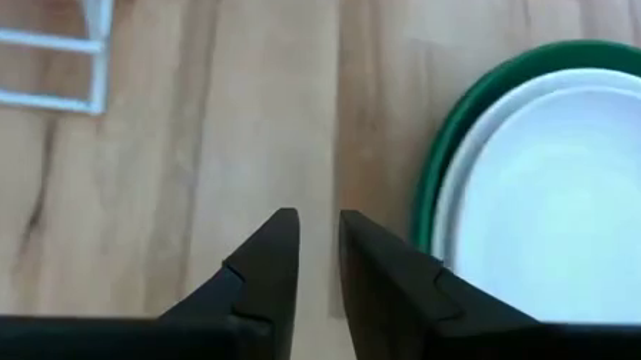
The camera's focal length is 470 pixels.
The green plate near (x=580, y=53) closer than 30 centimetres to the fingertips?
Yes.
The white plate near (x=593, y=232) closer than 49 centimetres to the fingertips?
Yes.
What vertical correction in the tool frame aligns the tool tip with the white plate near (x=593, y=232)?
7.1 centimetres down.
